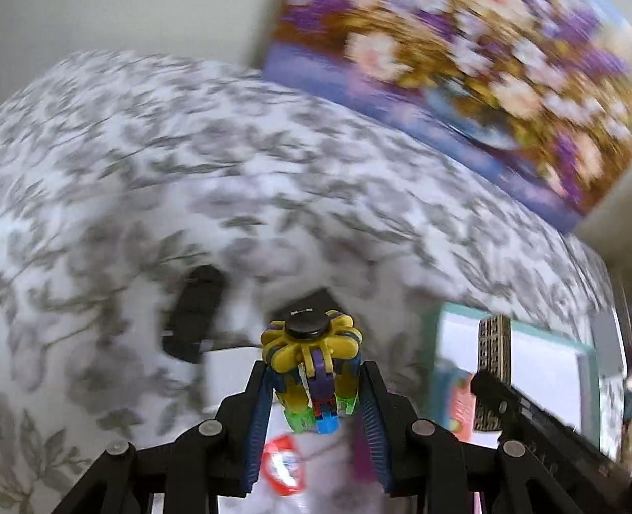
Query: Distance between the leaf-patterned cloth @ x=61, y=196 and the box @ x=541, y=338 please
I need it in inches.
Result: 21.4in.
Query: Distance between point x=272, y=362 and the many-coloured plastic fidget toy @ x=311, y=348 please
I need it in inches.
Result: 0.6in.
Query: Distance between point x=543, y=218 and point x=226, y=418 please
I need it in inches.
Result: 21.9in.
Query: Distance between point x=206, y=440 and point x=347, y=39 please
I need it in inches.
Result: 17.8in.
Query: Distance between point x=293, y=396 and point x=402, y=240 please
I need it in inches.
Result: 9.3in.
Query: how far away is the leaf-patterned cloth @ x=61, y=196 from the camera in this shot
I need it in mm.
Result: 240mm.
